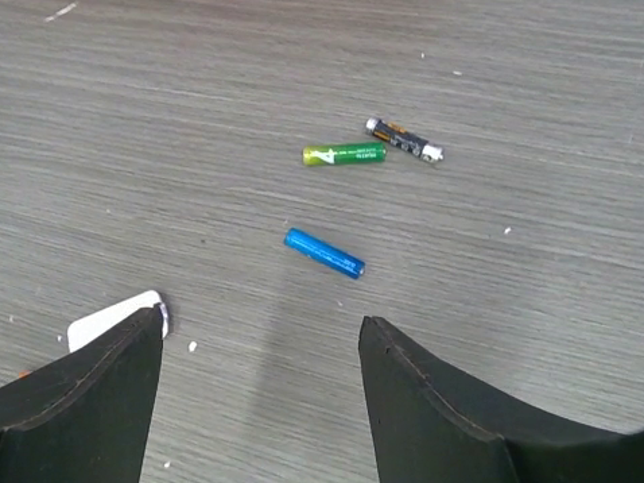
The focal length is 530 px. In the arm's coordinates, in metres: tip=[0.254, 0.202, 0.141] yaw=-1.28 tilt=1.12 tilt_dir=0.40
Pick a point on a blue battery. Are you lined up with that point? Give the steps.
Blue battery: at (315, 248)
Spot straight below the gripper: (319, 353)
Error right in the picture: about 0.001 m
Error up in the picture: about 0.052 m
Picture right, in the arm's axes = (cos(yaw), sin(yaw)) = (cos(-1.28), sin(-1.28)) = (0.287, -0.958)
Picture up, in the arm's axes = (-sin(yaw), cos(yaw)) = (0.958, 0.287)
Move = error right * picture right + error up * picture up = 0.001 * (0.287, -0.958) + 0.052 * (0.958, 0.287) = (0.050, 0.014) m
Goal = tip + move = (0.254, 0.202) + (0.050, 0.014) = (0.304, 0.216) m
Distance to move = sqrt(0.050^2 + 0.014^2) = 0.052 m
Lined up (within 0.02 m)? 0.052 >= 0.02, so no
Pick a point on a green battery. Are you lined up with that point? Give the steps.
Green battery: at (357, 153)
Spot straight below the gripper: (319, 353)
Error right in the picture: about 0.024 m
Error up in the picture: about 0.102 m
Picture right, in the arm's axes = (cos(yaw), sin(yaw)) = (cos(-1.28), sin(-1.28)) = (0.287, -0.958)
Picture up, in the arm's axes = (-sin(yaw), cos(yaw)) = (0.958, 0.287)
Move = error right * picture right + error up * picture up = 0.024 * (0.287, -0.958) + 0.102 * (0.958, 0.287) = (0.105, 0.006) m
Goal = tip + move = (0.254, 0.202) + (0.105, 0.006) = (0.359, 0.208) m
Distance to move = sqrt(0.105^2 + 0.006^2) = 0.105 m
Lined up (within 0.02 m)? 0.105 >= 0.02, so no
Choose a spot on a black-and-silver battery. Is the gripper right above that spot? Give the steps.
Black-and-silver battery: at (381, 130)
Spot straight below the gripper: (319, 353)
Error right in the picture: about 0.037 m
Error up in the picture: about 0.114 m
Picture right, in the arm's axes = (cos(yaw), sin(yaw)) = (cos(-1.28), sin(-1.28)) = (0.287, -0.958)
Picture up, in the arm's axes = (-sin(yaw), cos(yaw)) = (0.958, 0.287)
Move = error right * picture right + error up * picture up = 0.037 * (0.287, -0.958) + 0.114 * (0.958, 0.287) = (0.120, -0.003) m
Goal = tip + move = (0.254, 0.202) + (0.120, -0.003) = (0.374, 0.199) m
Distance to move = sqrt(0.120^2 + (-0.003)^2) = 0.120 m
Lined up (within 0.02 m)? 0.120 >= 0.02, so no
